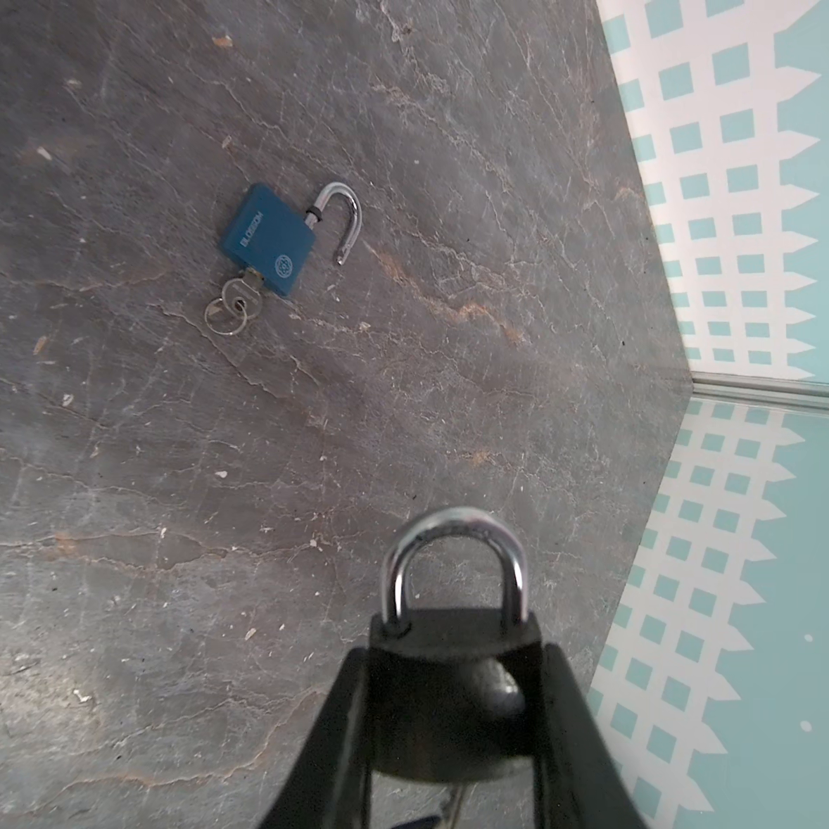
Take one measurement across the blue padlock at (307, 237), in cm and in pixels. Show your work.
Actual size ≈ 6.2 cm
Opposite edges: (243, 201), (346, 259)
Apparent size = √((346 − 243)² + (259 − 201)²) = 118 px
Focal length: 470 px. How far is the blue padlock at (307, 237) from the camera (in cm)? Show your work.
Distance = focal length × actual size / apparent size = 470 × 6.2 / 118 = 24.7 cm
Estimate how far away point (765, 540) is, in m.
0.669
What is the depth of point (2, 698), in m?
0.188
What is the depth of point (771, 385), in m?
0.752
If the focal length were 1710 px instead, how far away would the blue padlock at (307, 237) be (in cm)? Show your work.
Distance = focal length × actual size / apparent size = 1710 × 6.2 / 118 = 89.8 cm
